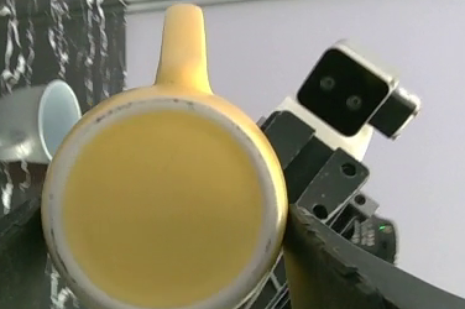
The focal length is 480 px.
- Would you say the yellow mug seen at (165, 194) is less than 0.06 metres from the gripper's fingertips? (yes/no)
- yes
